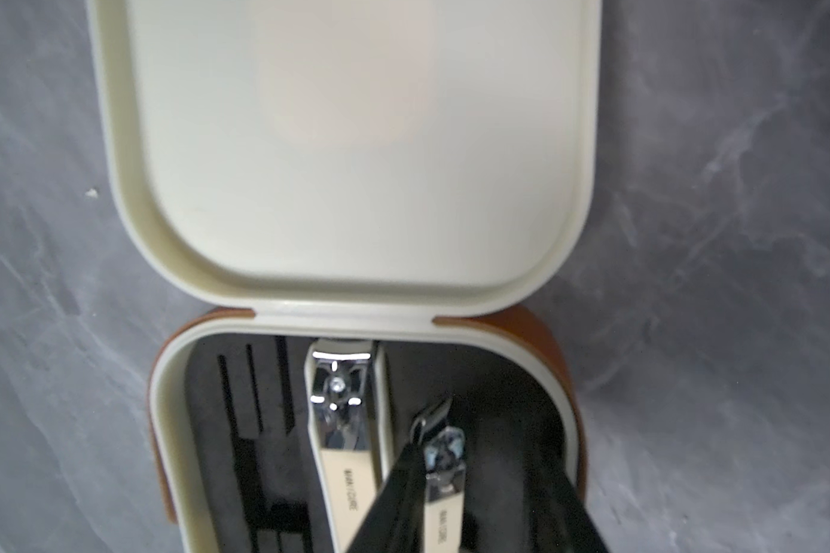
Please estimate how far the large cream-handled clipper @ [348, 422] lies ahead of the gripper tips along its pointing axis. 0.6cm.
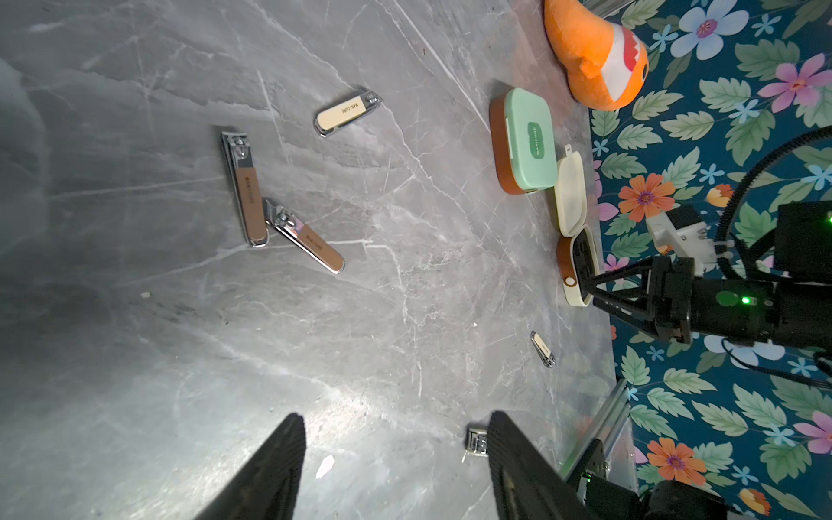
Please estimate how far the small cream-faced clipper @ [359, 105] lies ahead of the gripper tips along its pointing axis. 16.9cm.
